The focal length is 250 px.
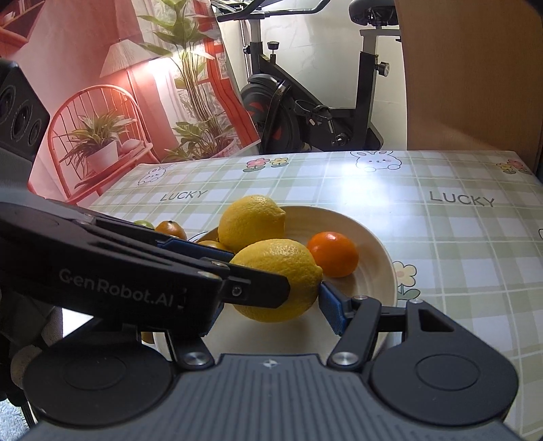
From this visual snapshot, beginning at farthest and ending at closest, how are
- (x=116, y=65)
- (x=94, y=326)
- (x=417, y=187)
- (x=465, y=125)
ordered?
(x=116, y=65), (x=465, y=125), (x=417, y=187), (x=94, y=326)

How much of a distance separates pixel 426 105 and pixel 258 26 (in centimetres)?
90.8

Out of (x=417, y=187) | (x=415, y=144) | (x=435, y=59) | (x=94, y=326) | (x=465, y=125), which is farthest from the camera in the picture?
(x=415, y=144)

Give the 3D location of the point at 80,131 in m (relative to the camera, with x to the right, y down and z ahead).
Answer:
(-0.696, -0.341, 0.687)

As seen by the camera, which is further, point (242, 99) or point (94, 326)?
point (242, 99)

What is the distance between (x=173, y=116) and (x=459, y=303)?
1148 mm

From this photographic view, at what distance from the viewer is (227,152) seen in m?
1.166

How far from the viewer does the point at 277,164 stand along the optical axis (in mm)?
409

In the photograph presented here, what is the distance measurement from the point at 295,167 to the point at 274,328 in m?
0.267

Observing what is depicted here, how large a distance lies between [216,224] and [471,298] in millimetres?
289

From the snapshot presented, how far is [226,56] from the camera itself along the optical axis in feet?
3.349

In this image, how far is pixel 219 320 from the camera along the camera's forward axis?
196 millimetres

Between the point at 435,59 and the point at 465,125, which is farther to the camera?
the point at 465,125

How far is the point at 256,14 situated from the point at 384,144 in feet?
2.792

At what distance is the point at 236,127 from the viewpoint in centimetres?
117.6

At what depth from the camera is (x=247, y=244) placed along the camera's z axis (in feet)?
0.716

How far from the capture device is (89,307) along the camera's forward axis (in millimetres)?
55

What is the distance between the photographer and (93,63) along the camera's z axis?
618mm

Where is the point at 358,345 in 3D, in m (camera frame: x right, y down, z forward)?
(0.025, 0.034, 0.062)

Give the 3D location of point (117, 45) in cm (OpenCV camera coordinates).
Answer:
(-58.4, -68.3, 64.9)

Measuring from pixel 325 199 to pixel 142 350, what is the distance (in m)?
0.273

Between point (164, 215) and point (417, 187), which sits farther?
point (164, 215)

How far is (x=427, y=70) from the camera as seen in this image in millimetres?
353
